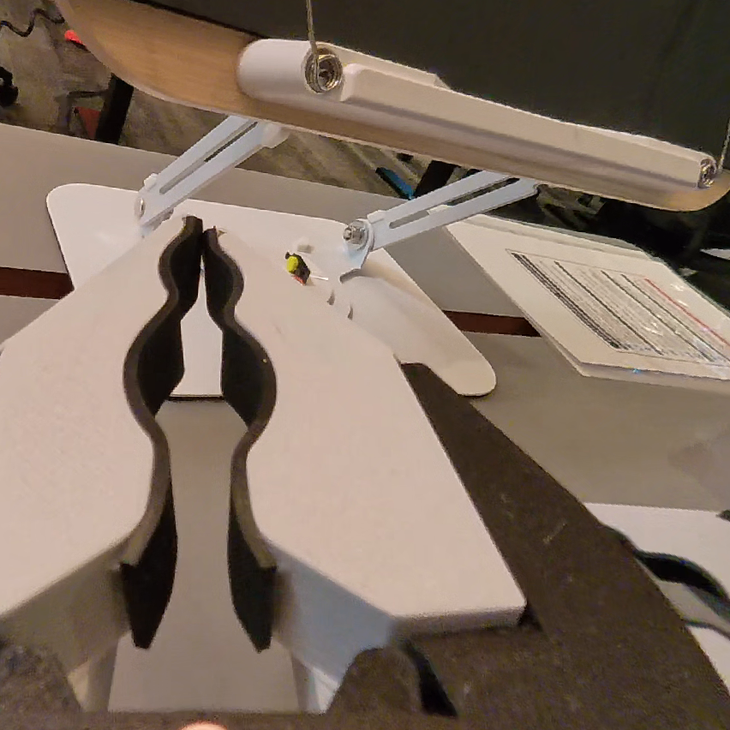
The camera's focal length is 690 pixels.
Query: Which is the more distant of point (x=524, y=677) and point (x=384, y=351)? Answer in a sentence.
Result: Of point (x=524, y=677) and point (x=384, y=351), the one with the larger depth is point (x=384, y=351).
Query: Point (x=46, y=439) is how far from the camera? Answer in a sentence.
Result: Looking through the camera, point (x=46, y=439) is about 7.8 cm away.
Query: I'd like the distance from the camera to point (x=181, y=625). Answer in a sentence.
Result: From the viewpoint of this photo, point (x=181, y=625) is 19.9 cm away.
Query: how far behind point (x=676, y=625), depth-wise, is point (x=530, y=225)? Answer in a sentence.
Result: From the viewpoint, point (x=530, y=225) is farther than point (x=676, y=625) by approximately 59.3 cm.
